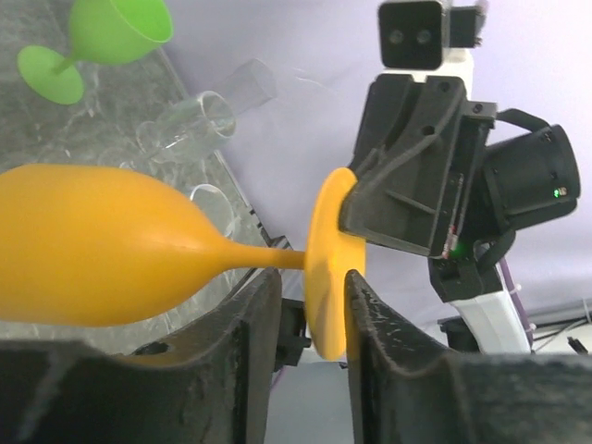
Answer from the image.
If I'm looking through this camera, how far away is the surface at (254, 295)? I need it in cm.
=> 11.0 centimetres.
If I'm looking through this camera, how far away is the surface at (228, 329)? I need it in cm.
=> 8.6 centimetres.
Of the surface at (170, 235) and the surface at (345, 280), which has the smaller depth?
=> The surface at (345, 280).
How much is the distance from the surface at (345, 280) to the surface at (343, 411)? I need it in cm.
=> 62.0 centimetres.
